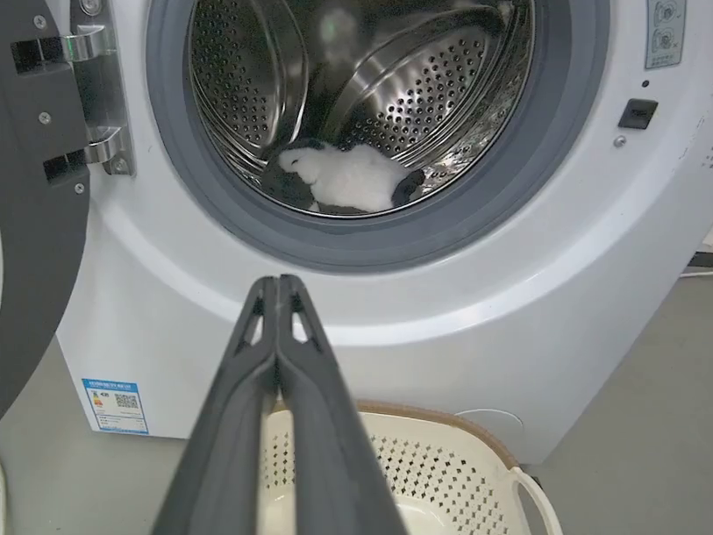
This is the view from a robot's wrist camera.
* **nearer of the basket at (440, 475) and the washing machine at (421, 320):** the washing machine
* **nearer of the spot at pixel (622, 25) and the spot at pixel (26, 203):** the spot at pixel (26, 203)
* **nearer of the spot at pixel (519, 202) and the spot at pixel (43, 423):** the spot at pixel (519, 202)
* **nearer of the spot at pixel (345, 117) and the spot at pixel (666, 318):** the spot at pixel (345, 117)
* **distance from camera to the spot at pixel (641, 283):** 17.1 in
* **Distance (the washing machine at (421, 320), the basket at (440, 475)):** 8.3 in
* **Euclidean distance the spot at pixel (43, 423) to the spot at pixel (519, 202):** 26.0 in
